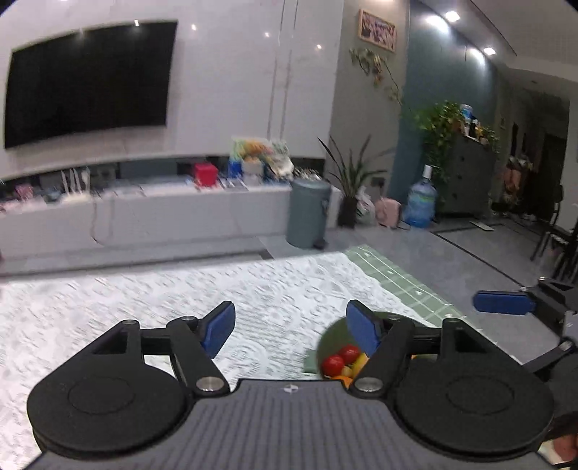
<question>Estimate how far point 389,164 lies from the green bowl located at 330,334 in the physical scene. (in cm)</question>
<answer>232</answer>
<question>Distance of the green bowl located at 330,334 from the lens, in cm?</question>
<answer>33</answer>
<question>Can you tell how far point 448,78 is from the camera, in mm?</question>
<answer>2192</answer>
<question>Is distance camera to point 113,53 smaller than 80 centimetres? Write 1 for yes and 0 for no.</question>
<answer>0</answer>
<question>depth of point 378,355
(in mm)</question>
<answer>74</answer>
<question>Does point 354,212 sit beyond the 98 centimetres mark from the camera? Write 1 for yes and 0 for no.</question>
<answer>1</answer>
